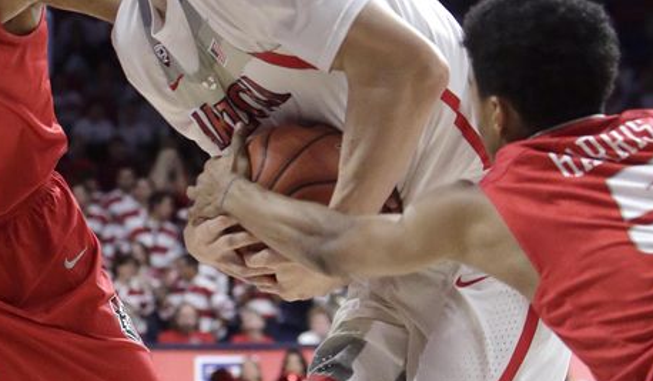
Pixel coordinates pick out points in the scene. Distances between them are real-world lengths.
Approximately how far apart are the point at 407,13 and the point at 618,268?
0.91m

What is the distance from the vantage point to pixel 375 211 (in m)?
3.12

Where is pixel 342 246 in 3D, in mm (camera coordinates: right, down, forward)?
(32, 109, 3008)

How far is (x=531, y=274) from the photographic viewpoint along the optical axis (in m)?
2.84

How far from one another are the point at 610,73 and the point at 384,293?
774 millimetres

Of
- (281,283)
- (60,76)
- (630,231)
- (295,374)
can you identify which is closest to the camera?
(630,231)

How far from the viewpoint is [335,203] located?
3080mm

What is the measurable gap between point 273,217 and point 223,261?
204 mm

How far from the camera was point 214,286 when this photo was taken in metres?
11.8

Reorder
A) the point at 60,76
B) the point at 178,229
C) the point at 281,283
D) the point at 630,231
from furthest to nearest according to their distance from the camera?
1. the point at 60,76
2. the point at 178,229
3. the point at 281,283
4. the point at 630,231

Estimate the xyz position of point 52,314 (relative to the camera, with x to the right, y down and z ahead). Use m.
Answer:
(-0.70, 0.32, 3.90)

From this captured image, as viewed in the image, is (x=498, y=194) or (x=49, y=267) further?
(x=49, y=267)

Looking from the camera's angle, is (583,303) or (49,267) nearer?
(583,303)

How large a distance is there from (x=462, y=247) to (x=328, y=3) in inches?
21.5

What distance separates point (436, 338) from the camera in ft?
11.1

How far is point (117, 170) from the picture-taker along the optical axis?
47.1 ft

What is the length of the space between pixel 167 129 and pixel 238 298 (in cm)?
347

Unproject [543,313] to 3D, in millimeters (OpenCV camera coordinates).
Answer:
(400, 225, 2822)

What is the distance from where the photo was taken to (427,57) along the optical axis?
3.04 metres

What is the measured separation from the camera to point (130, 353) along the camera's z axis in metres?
3.97

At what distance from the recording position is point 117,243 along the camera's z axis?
496 inches

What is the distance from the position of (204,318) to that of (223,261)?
27.5ft

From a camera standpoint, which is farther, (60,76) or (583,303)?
(60,76)
